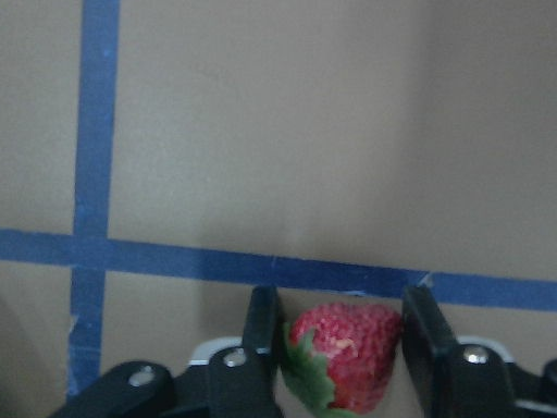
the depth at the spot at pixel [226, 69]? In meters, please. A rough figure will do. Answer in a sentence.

The spot at pixel [226, 69] is at a depth of 0.14 meters.

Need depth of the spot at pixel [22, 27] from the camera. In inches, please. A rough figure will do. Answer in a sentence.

From the viewpoint of this photo, the spot at pixel [22, 27] is 5 inches away.

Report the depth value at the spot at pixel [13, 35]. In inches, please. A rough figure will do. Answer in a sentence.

The spot at pixel [13, 35] appears at a camera distance of 5 inches.

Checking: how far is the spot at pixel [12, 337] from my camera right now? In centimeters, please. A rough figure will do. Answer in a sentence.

The camera sees the spot at pixel [12, 337] at a depth of 15 centimeters.

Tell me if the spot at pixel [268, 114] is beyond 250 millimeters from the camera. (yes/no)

no

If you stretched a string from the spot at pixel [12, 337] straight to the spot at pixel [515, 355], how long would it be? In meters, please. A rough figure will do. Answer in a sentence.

Going straight from the spot at pixel [12, 337] to the spot at pixel [515, 355] covers 0.14 meters.

